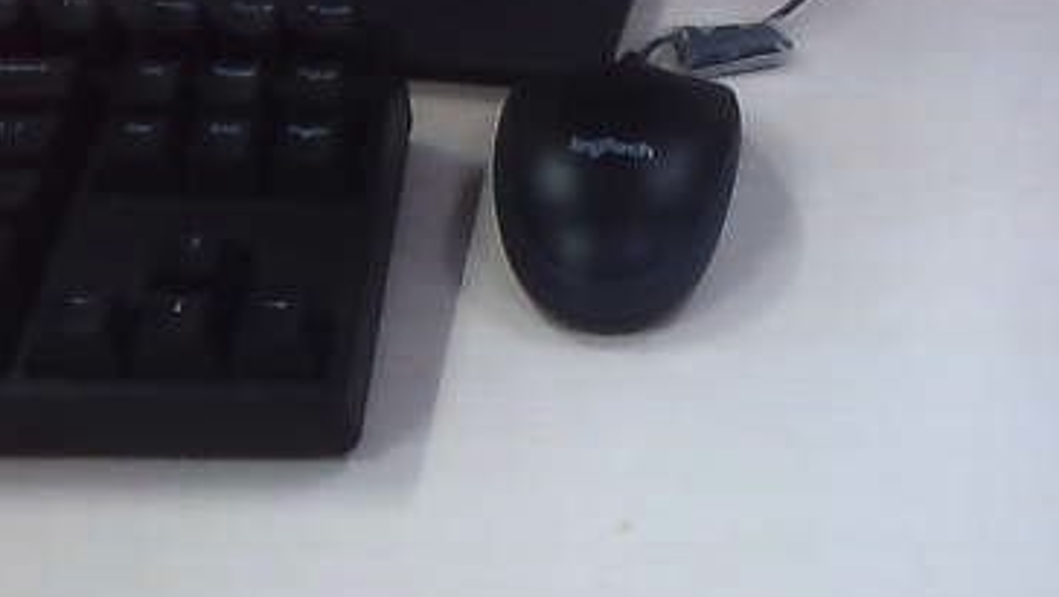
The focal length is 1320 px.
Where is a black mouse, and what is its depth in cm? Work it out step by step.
Location: (615, 158)
Edge pixels: (492, 170), (723, 217)
Apparent span = sqrt((723 - 492)^2 + (217 - 170)^2) = 236 px
Physical span ≈ 5.8 cm
Depth = focal length * physical span / apparent span = 1320 * 5.8 / 236 = 32.4 cm
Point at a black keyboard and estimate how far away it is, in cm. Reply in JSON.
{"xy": [1, 219], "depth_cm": 28.5}
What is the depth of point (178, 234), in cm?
29.1
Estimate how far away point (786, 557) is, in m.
0.270
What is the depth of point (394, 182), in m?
0.339
